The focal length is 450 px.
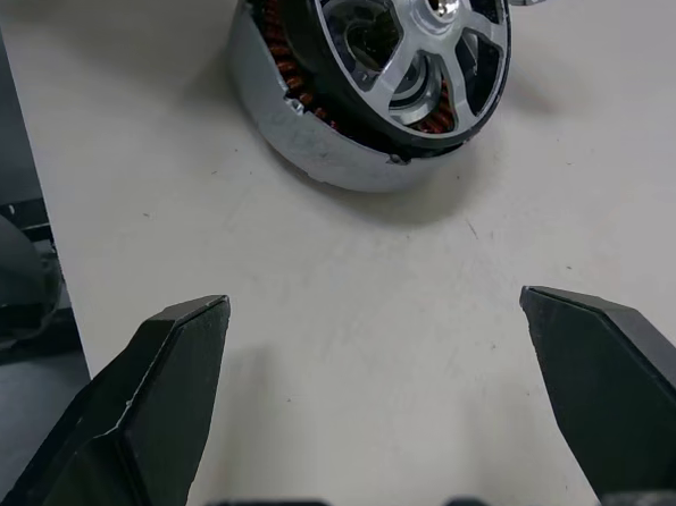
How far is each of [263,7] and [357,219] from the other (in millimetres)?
79

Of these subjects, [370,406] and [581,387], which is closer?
[581,387]

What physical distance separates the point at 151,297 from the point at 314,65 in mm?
88

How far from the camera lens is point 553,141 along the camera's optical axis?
0.766 ft

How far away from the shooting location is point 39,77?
0.142 meters

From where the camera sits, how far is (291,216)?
0.519 ft

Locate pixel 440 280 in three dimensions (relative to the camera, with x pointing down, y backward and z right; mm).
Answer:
(11, -173, 39)

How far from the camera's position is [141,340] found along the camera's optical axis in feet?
0.234

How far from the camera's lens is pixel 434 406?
0.497 ft

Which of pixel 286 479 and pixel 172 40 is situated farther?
pixel 172 40

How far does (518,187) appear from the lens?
0.209 m

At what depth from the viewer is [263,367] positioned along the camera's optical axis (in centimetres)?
13.5

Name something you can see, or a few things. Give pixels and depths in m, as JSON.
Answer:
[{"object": "housing", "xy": [307, 132], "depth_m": 0.149}]

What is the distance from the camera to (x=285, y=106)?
146mm

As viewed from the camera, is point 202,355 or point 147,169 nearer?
point 202,355

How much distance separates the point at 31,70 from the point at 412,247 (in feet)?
0.474

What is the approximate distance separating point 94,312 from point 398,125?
4.33 inches

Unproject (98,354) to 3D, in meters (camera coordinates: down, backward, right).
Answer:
(0.028, -0.120, -0.066)
